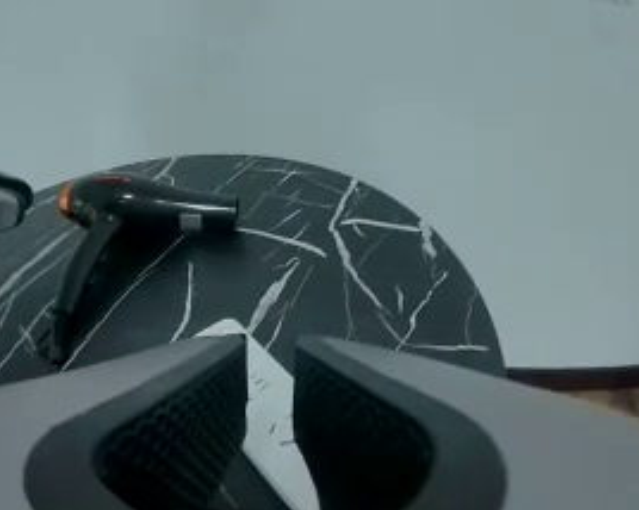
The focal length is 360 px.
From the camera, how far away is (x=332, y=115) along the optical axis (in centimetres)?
62.2

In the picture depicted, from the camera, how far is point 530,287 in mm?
788

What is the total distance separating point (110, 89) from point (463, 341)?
814 millimetres

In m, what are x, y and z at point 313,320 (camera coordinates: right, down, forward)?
(-0.005, 0.061, 0.344)

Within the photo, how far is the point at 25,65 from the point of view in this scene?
25.96 inches

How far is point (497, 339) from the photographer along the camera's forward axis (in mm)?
316

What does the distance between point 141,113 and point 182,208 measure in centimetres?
42.3

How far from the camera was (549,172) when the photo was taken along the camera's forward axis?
24.34 inches

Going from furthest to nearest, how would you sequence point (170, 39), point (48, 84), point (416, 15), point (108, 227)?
1. point (48, 84)
2. point (170, 39)
3. point (416, 15)
4. point (108, 227)

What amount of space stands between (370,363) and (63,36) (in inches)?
37.00

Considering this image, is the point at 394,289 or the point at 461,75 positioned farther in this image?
the point at 461,75

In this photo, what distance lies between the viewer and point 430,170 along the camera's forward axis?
0.657 m

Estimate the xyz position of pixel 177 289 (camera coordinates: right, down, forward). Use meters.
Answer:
(-0.151, 0.042, 0.377)

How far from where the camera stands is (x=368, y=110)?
1.988 ft

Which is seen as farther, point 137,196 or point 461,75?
point 461,75

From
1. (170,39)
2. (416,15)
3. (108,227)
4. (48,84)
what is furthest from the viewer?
(48,84)

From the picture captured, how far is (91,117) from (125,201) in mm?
499

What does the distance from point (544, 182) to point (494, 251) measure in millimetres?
179

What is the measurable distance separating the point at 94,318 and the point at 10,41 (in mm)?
882

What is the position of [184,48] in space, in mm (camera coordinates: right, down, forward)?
(-262, -392, 585)

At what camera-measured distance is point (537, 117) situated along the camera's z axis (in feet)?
1.837

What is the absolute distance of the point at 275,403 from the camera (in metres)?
0.250

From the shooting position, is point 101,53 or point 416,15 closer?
point 416,15
